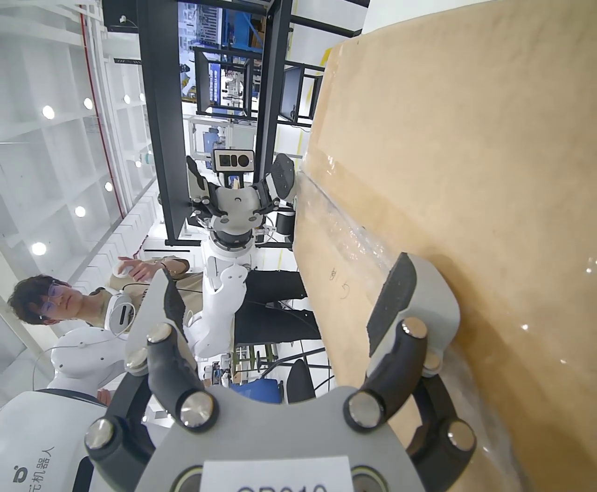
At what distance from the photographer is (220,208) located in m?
0.294

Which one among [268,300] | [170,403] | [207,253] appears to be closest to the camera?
[170,403]

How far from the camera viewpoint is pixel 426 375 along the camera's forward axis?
7.3 centimetres

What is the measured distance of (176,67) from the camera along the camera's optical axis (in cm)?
69.7

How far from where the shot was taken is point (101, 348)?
17.42 inches

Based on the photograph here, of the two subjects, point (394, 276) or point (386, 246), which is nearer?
point (394, 276)

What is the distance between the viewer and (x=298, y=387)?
1.183m

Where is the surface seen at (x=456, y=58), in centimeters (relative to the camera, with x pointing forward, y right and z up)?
(9.0, 7.0, 7.9)

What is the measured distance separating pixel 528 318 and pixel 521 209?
3.5 centimetres

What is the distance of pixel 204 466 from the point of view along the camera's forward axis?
1.82 inches

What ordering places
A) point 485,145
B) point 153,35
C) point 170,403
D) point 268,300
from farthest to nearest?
point 268,300, point 153,35, point 485,145, point 170,403

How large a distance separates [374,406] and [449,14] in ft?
0.506

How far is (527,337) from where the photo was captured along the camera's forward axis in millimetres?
68

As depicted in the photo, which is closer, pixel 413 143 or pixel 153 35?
pixel 413 143

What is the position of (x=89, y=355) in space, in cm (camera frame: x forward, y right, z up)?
(42.2, -40.5, -22.4)

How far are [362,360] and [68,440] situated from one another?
1.515 ft

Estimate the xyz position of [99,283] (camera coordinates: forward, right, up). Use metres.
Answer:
(3.824, -3.420, -0.726)

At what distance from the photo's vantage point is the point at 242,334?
2.841 feet

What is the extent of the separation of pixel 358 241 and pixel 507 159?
3.61 inches

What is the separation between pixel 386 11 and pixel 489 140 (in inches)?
19.37

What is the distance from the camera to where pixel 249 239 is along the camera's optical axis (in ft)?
1.218

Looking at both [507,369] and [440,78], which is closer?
[507,369]

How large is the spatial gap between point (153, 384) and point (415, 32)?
189 mm
